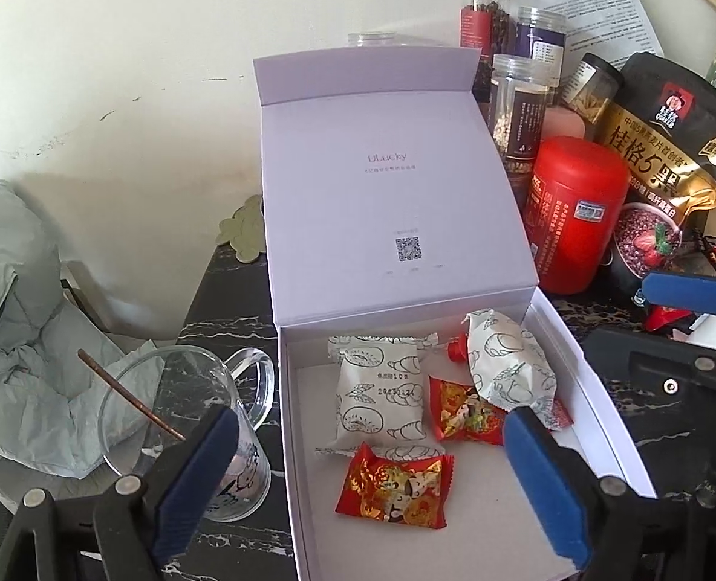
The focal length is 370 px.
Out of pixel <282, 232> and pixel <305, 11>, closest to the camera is pixel <282, 232>.
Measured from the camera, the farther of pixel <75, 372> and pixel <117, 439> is pixel <75, 372>.
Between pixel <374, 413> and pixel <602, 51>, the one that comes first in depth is pixel <374, 413>.
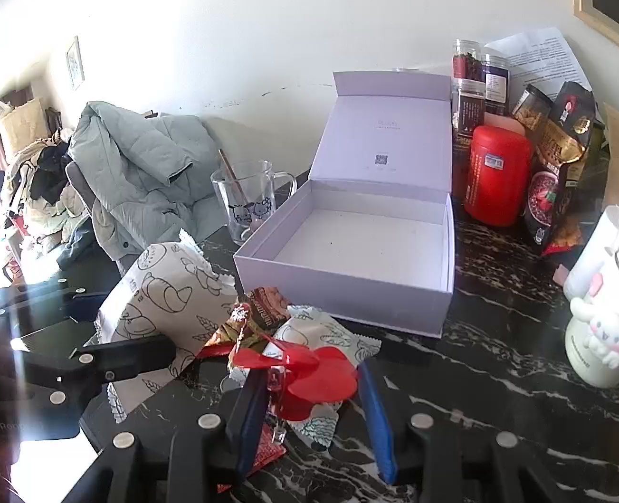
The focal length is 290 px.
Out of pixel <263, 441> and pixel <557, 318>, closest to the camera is pixel <263, 441>.
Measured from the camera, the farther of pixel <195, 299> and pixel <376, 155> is pixel <376, 155>.
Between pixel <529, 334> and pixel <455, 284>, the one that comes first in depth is pixel <529, 334>.
